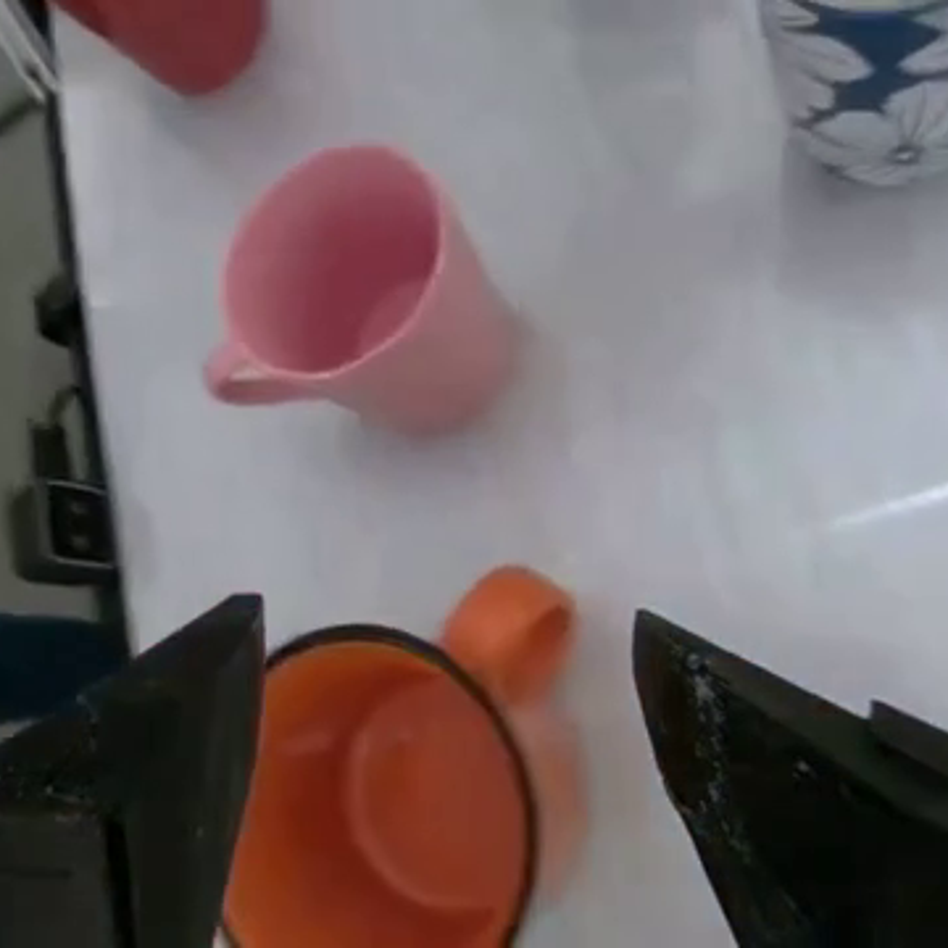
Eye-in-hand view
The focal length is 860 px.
<question>In the approach direction, what's the distance between the fingertips and the pink mug seen at 369,319 in inches?</question>
<answer>11.2</answer>
<question>Say whether the orange mug seen at 412,828 is less than 6in from the pincer tips. Return a boolean.</question>
<answer>False</answer>
<question>how far left or right do the fingers have to go to be in line with the white floral mug seen at 904,69
I need it in inches.</question>
<answer>right: 5.5</answer>
